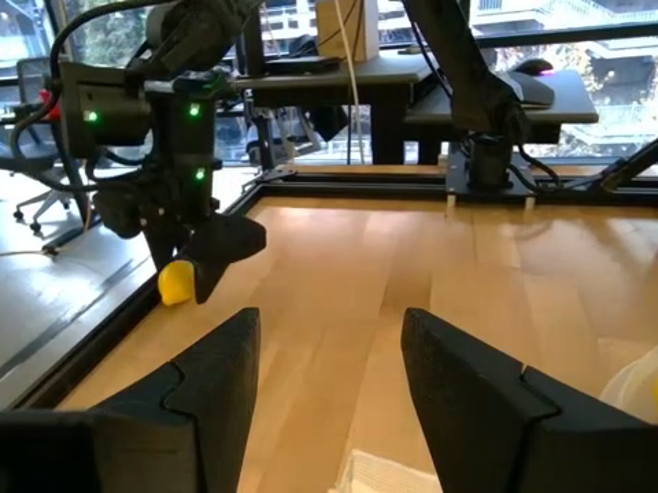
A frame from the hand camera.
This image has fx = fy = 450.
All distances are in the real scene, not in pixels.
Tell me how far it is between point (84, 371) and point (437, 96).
approx. 0.937 meters

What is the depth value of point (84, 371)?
approx. 0.376 meters

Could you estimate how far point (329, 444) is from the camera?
approx. 0.312 meters

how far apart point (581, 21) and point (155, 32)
approx. 3.081 meters

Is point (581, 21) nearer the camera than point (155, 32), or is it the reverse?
point (155, 32)

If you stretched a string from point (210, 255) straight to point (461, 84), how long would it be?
approx. 0.394 meters

